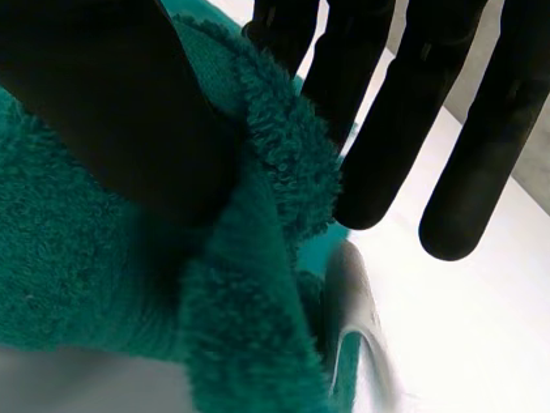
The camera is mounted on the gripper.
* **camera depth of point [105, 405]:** 15.5 centimetres
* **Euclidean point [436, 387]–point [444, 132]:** 39.7 centimetres
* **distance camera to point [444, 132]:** 60.1 centimetres
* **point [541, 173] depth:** 62.8 centimetres
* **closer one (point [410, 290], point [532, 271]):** point [410, 290]
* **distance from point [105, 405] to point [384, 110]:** 11.9 centimetres
